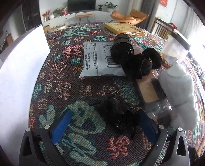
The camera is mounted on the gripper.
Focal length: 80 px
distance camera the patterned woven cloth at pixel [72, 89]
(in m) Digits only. 0.130
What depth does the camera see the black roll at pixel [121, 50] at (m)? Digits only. 0.115
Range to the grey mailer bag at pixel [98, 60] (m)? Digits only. 0.136
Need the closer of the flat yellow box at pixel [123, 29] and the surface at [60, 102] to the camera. surface at [60, 102]
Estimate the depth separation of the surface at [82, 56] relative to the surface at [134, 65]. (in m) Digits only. 0.056
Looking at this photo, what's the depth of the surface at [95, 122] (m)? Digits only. 0.108
